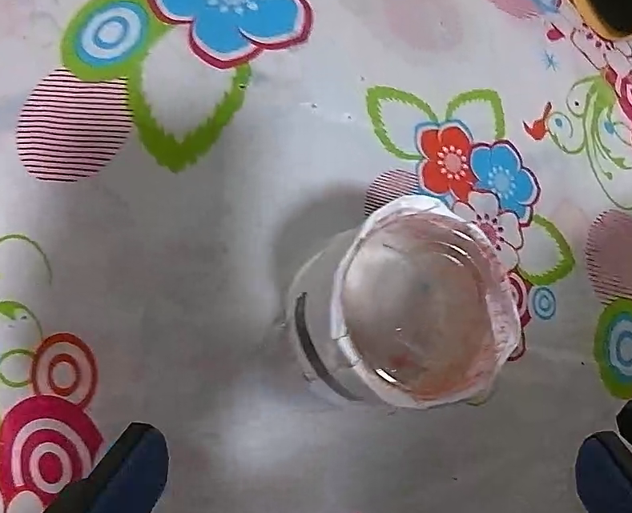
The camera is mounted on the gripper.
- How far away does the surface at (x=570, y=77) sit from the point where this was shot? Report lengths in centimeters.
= 25.9
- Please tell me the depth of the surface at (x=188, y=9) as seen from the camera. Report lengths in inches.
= 8.7
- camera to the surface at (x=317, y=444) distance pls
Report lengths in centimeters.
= 18.9
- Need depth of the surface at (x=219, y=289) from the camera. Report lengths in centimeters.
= 19.6
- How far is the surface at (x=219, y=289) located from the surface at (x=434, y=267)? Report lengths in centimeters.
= 9.2
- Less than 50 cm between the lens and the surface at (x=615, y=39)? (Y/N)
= Y
